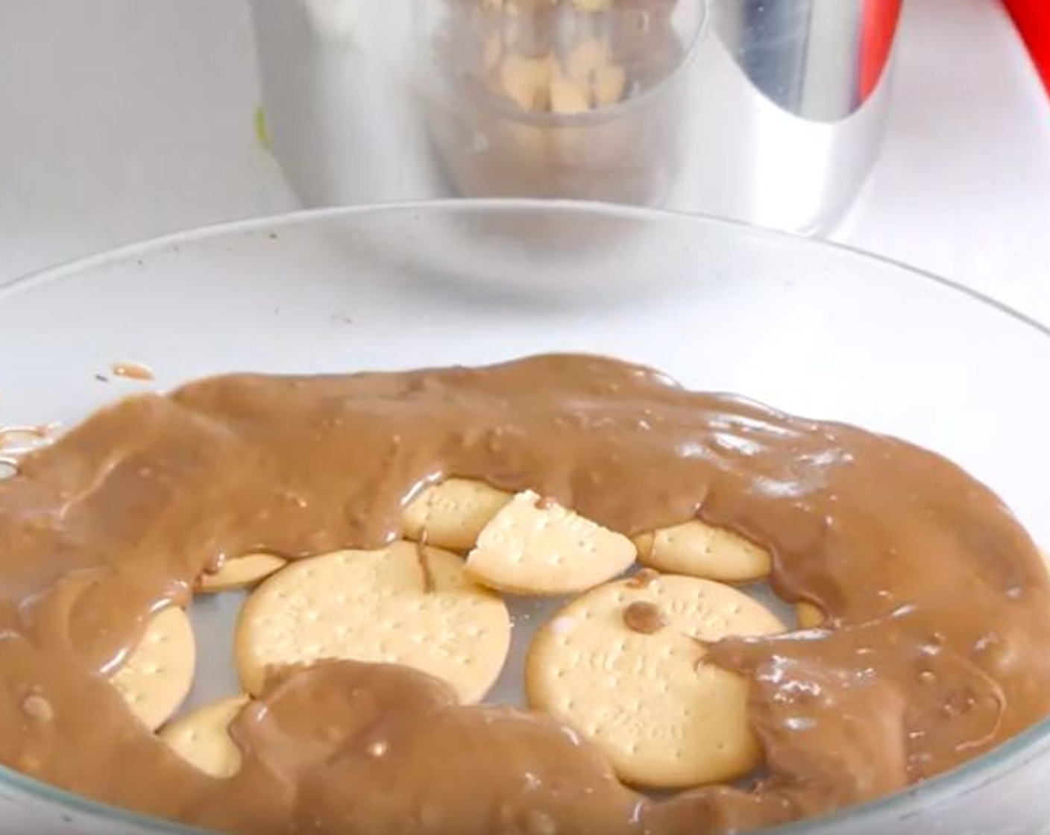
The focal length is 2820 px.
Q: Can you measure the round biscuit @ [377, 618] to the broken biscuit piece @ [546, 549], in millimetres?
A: roughly 47 mm
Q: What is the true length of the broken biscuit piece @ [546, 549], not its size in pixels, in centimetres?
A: roughly 4 cm
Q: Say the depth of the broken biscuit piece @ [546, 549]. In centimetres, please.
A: roughly 69 cm
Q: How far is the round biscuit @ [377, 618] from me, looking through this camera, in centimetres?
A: roughly 68 cm
